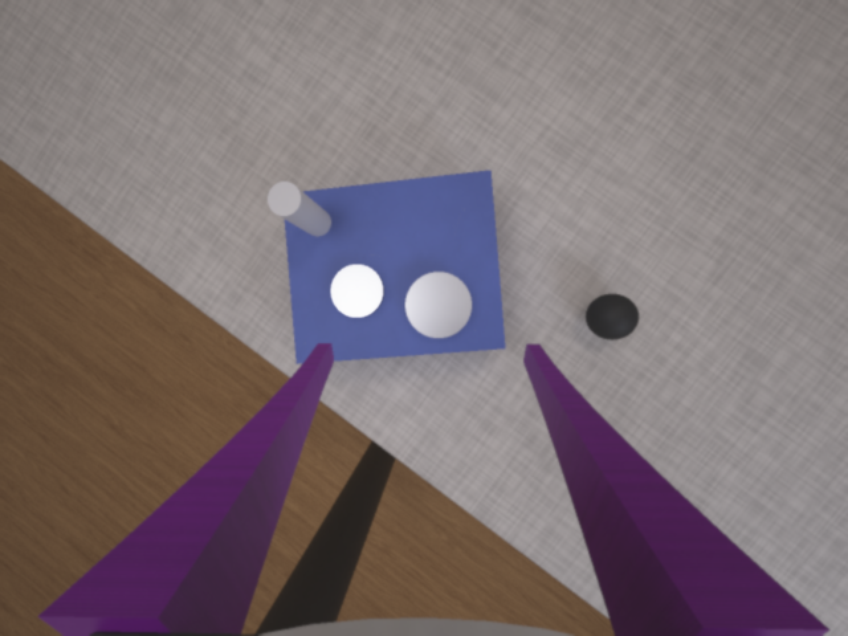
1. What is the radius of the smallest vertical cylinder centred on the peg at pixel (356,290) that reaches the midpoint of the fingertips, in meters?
0.076
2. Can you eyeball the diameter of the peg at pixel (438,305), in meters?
0.053
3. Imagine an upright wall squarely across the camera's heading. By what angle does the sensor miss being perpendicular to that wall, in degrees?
4
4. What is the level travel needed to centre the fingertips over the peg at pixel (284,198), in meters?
0.140
